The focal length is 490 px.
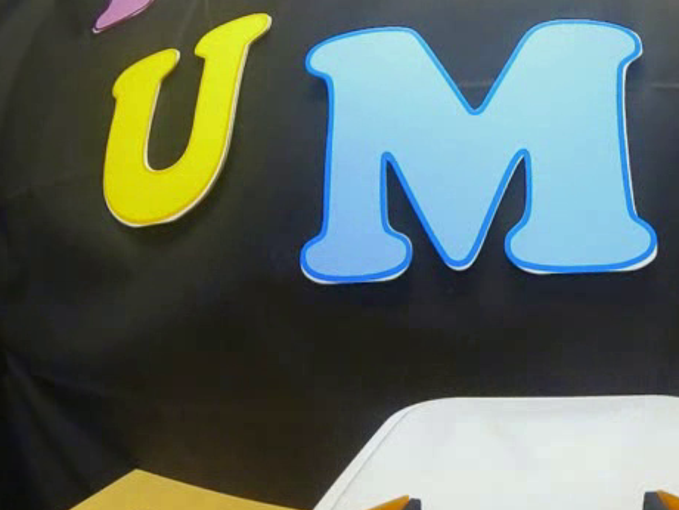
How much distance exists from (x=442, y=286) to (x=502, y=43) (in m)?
0.281

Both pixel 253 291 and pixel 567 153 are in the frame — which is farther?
pixel 253 291

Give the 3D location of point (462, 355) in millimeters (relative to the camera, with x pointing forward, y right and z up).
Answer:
(436, 117, -111)

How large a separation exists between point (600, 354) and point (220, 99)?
534 mm

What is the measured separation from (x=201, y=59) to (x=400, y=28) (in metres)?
0.284

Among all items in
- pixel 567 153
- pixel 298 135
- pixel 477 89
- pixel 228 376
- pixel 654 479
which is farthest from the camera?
pixel 228 376

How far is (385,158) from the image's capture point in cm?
43.8

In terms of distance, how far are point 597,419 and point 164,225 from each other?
1.748 feet

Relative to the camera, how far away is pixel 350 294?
0.473 meters

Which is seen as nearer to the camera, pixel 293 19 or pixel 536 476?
pixel 536 476

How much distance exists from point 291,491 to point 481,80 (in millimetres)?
592

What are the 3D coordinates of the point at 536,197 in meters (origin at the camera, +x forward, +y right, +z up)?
(0.387, 0.170, 0.061)

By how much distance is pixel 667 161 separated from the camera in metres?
0.352

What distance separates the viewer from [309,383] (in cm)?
51.1

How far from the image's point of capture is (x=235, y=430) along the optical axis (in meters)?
0.572

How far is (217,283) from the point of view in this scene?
54.2 centimetres

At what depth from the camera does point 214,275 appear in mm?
543

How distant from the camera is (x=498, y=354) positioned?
422 mm

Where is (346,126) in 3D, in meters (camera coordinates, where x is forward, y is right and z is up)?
(0.455, -0.002, 0.142)

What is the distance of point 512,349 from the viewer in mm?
417

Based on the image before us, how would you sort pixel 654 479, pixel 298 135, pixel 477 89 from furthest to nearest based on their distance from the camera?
1. pixel 298 135
2. pixel 477 89
3. pixel 654 479

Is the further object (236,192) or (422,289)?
(236,192)

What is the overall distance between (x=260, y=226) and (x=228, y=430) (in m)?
0.299
